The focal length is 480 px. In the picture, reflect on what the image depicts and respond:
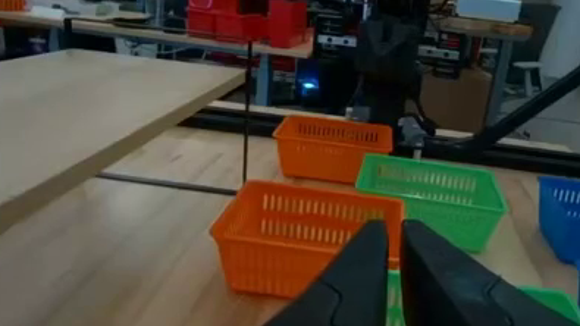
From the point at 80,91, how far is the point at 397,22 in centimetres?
34.6

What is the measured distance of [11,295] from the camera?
366mm

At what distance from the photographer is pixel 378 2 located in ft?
1.84

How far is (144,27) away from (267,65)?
63.9 centimetres

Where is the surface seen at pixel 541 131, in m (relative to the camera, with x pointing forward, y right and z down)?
(3.096, 1.744, -0.221)

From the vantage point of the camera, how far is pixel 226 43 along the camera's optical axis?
218.1 cm

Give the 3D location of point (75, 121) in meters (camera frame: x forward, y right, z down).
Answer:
(0.315, -0.131, -0.026)

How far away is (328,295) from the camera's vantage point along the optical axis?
0.227ft

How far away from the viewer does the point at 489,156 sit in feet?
2.34

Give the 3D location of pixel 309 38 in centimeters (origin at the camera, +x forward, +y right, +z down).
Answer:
(248.8, 10.7, -64.5)

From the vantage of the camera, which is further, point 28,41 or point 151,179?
point 28,41

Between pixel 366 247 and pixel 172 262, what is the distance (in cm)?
35.4

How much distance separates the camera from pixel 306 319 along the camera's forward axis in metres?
0.06

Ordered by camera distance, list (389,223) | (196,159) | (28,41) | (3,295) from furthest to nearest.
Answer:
1. (28,41)
2. (196,159)
3. (389,223)
4. (3,295)

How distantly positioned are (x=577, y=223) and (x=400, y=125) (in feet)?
1.13

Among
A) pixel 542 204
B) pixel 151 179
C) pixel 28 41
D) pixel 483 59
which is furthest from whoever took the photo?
pixel 28 41

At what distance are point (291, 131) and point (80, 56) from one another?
0.28 metres

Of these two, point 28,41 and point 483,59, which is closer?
point 483,59

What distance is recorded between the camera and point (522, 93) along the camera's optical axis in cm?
345.8

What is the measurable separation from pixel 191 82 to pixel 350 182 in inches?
10.02

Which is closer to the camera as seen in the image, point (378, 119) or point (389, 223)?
point (389, 223)

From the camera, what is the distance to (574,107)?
3.51m

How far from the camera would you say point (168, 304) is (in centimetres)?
36.4
